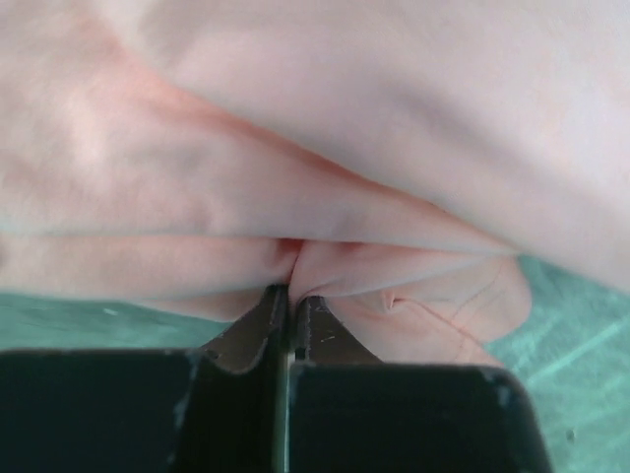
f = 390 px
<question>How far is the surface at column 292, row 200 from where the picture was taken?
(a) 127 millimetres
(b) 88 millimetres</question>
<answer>a</answer>
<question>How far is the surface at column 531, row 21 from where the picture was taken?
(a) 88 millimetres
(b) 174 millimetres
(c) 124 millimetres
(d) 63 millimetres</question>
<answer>c</answer>
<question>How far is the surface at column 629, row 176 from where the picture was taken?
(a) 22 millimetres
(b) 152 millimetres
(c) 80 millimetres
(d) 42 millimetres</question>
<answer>b</answer>
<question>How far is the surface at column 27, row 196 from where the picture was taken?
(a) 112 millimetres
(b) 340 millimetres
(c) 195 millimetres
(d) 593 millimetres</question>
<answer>a</answer>
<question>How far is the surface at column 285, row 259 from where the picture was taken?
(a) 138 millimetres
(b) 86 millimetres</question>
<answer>a</answer>
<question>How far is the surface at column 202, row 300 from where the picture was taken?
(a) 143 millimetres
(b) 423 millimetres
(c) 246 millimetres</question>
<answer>a</answer>
